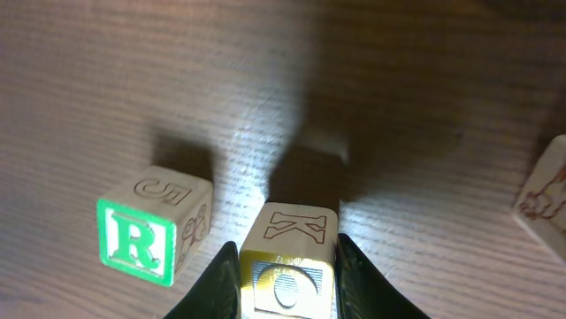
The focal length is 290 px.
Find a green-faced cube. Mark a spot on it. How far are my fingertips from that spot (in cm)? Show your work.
Where the fingertips would meet: pixel (279, 263), depth ≈ 9.5 cm
Green-faced cube: pixel (154, 211), depth ≈ 9.5 cm
Ahead = object depth − fingertip depth = 9.5 − 9.5 = 0.0 cm
Right of the fingertips ≈ -4.2 cm
Down from the fingertips ≈ -1.7 cm
Total distance = √(ahead² + right² + down²) = √(0.0² + (-4.2)² + (-1.7)²) = 4.5 cm
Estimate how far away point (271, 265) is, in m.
0.085
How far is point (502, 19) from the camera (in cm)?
8.0
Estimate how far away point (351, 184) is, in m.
0.107
